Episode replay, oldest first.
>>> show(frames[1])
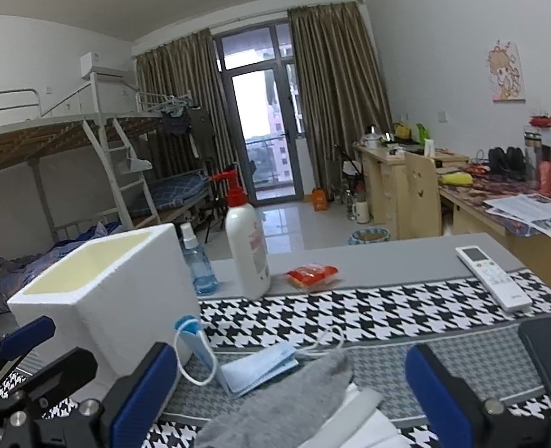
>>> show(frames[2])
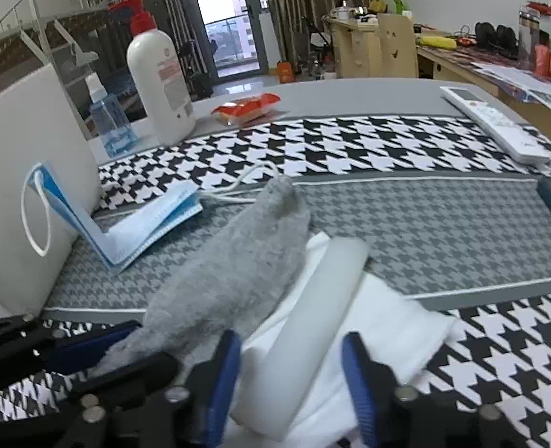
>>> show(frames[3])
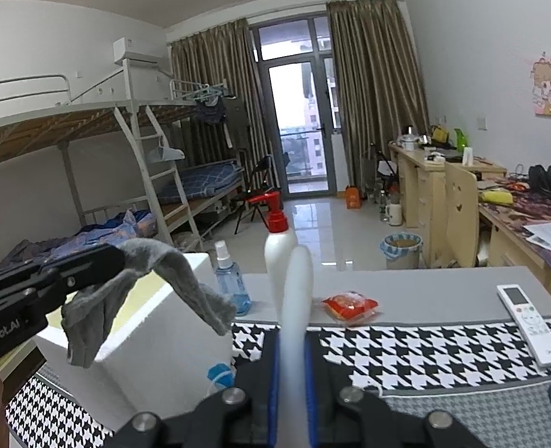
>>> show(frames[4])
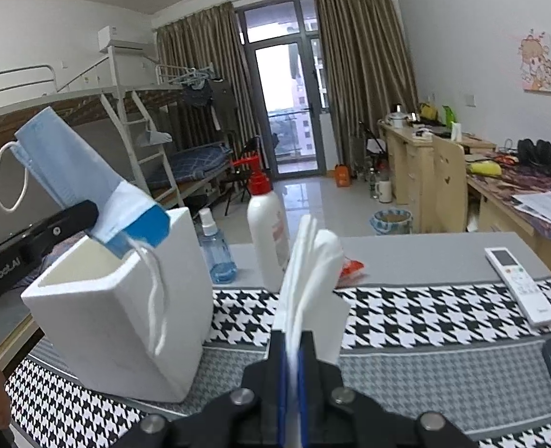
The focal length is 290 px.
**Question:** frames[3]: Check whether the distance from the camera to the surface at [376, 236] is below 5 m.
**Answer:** Yes.

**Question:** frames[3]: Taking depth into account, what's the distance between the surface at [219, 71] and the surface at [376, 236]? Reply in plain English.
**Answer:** The surface at [376, 236] lies at a distance from the surface at [219, 71] of about 3.047 m.

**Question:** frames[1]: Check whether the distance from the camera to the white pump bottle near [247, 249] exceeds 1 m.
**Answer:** No.

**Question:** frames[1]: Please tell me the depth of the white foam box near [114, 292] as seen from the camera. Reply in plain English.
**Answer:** The white foam box near [114, 292] has a depth from the camera of 0.229 m.

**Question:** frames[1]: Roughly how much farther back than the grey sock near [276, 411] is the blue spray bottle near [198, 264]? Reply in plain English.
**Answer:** Behind the grey sock near [276, 411], at a greater camera distance, sits the blue spray bottle near [198, 264], by 0.255 m.

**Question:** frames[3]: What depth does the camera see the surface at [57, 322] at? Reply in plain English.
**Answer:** The camera's distance to the surface at [57, 322] comes out to 0.259 m.

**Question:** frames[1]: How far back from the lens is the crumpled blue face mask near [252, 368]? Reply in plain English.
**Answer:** Along the camera's viewing axis, the crumpled blue face mask near [252, 368] is 0.288 m out.

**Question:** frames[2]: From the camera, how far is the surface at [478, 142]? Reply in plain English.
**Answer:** Along the camera's viewing axis, the surface at [478, 142] is 0.238 m out.

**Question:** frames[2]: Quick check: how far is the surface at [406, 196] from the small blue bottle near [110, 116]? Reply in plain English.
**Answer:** Going straight from the surface at [406, 196] to the small blue bottle near [110, 116] covers 0.375 m.

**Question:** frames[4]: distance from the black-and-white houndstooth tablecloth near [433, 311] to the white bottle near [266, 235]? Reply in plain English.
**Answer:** Straight-line distance, the black-and-white houndstooth tablecloth near [433, 311] to the white bottle near [266, 235]: 0.247 m.

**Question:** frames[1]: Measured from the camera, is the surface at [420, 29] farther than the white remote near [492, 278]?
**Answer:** Yes.

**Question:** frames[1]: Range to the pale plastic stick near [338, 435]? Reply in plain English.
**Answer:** The depth of the pale plastic stick near [338, 435] is 0.194 m.

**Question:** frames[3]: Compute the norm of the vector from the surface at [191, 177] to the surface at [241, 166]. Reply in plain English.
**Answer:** The surface at [241, 166] lies at a distance from the surface at [191, 177] of about 0.726 m.

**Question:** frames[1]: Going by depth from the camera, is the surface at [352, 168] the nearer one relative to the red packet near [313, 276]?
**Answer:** No.

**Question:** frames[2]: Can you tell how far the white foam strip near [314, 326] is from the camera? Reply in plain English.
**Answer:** The camera's distance to the white foam strip near [314, 326] comes out to 0.126 m.

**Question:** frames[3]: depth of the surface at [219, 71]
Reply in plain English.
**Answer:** The estimated depth of the surface at [219, 71] from the camera is 3.653 m.

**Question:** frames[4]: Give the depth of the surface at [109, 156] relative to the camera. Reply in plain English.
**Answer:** Looking through the camera, the surface at [109, 156] is about 2.860 m away.

